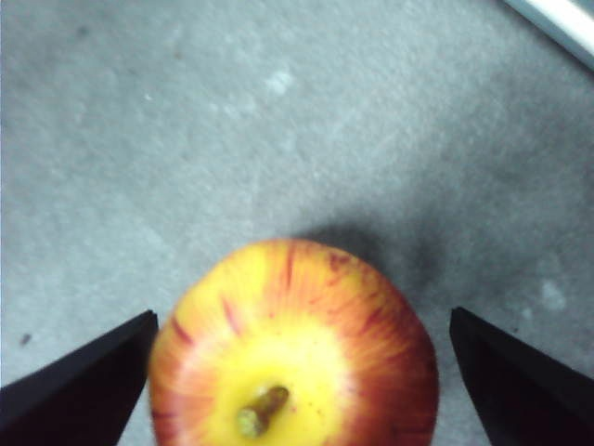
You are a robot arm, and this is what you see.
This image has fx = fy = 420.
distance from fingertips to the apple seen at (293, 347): 4 cm.
